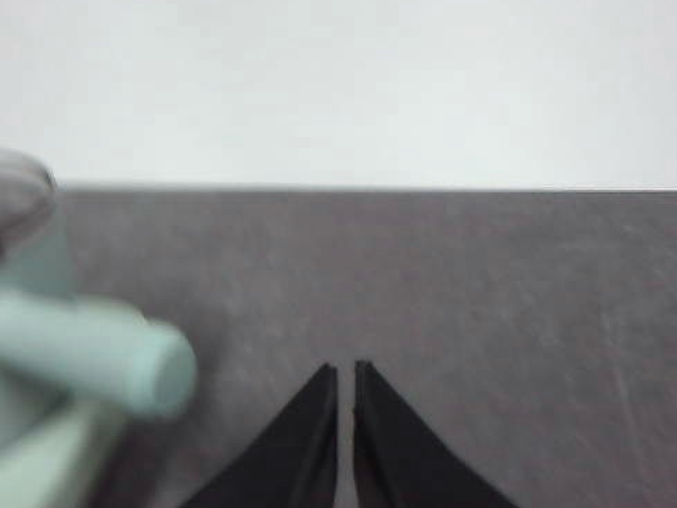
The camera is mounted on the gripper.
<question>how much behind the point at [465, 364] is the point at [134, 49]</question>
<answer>about 28.7 centimeters</answer>
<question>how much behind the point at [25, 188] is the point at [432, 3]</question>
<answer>about 33.4 centimeters</answer>
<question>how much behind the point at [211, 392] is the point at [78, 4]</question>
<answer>about 29.3 centimeters</answer>
